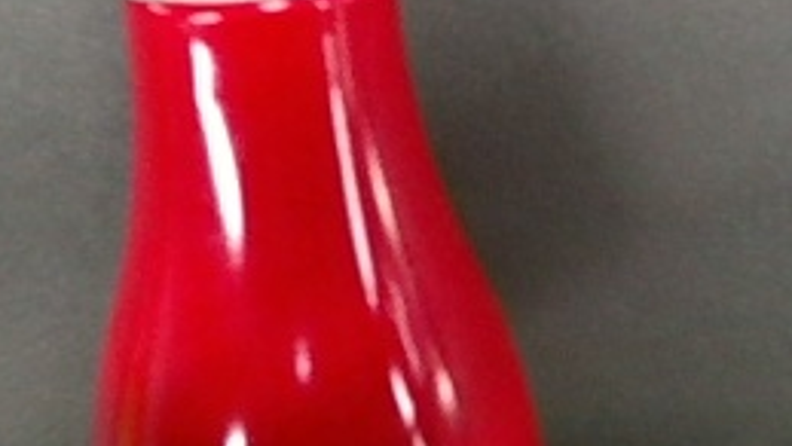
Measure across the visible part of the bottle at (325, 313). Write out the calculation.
Physical size ≈ 4.3 cm
Opposite edges: (112, 317), (503, 311)
Size in the image = √((503 - 112)² + (317 - 311)²) = 391 px
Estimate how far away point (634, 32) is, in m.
0.152
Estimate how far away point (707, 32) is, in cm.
15.2
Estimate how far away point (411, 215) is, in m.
0.123
